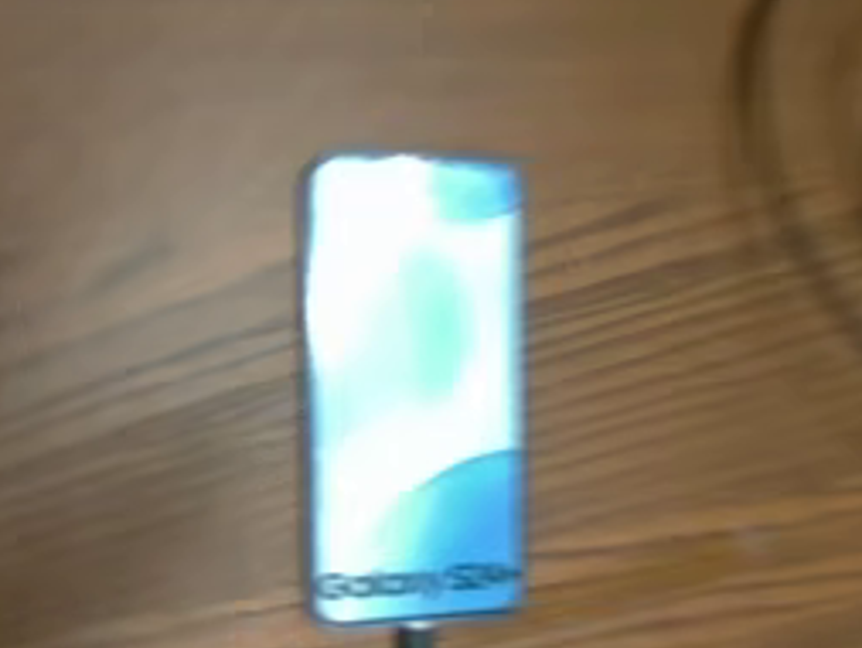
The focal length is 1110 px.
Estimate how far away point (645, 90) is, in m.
0.42
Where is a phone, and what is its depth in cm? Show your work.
Pixel: (410, 216)
Endpoints: (412, 155), (412, 622)
Apparent span = 622 − 155 = 467 px
Real span ≈ 15.9 cm
Distance = focal length × real span / apparent span = 1110 × 15.9 / 467 = 37.8 cm
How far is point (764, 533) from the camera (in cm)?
43.5
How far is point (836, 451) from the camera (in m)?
0.45
